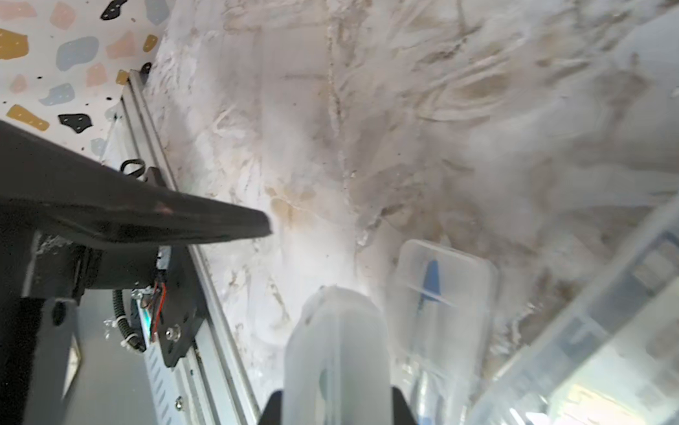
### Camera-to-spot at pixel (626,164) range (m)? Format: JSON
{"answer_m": 0.156}

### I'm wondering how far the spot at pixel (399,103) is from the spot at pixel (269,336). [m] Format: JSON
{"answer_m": 0.168}

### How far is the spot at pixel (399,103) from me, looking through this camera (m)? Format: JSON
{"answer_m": 0.236}

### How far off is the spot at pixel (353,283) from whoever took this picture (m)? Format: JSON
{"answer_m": 0.248}

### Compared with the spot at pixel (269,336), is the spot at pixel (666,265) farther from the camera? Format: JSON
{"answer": false}

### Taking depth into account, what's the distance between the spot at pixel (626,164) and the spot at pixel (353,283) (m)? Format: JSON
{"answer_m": 0.142}

